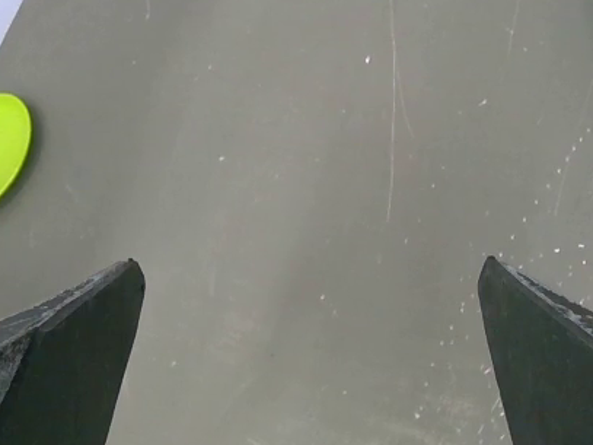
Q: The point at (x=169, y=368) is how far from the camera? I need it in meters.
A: 0.49 meters
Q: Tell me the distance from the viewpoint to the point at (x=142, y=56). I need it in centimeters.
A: 62 centimeters
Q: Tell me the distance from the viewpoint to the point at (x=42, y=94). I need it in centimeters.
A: 67 centimeters
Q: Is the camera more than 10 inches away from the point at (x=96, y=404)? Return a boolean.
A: False
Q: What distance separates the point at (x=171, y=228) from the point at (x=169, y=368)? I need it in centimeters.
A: 13 centimeters
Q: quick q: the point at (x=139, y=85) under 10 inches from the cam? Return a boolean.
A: False
